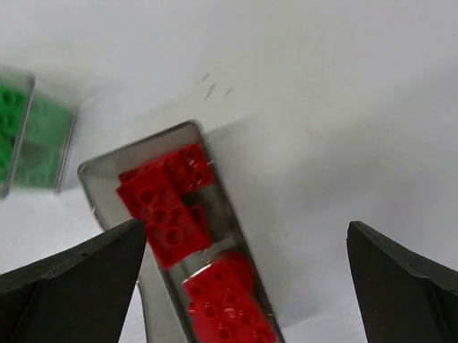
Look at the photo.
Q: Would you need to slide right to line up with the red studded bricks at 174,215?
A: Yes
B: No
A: B
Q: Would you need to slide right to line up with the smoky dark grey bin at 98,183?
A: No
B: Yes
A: A
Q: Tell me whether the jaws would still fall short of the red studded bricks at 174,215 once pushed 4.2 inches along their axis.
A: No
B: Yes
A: A
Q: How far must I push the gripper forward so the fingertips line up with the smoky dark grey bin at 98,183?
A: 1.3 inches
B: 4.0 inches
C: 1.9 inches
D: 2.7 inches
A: B
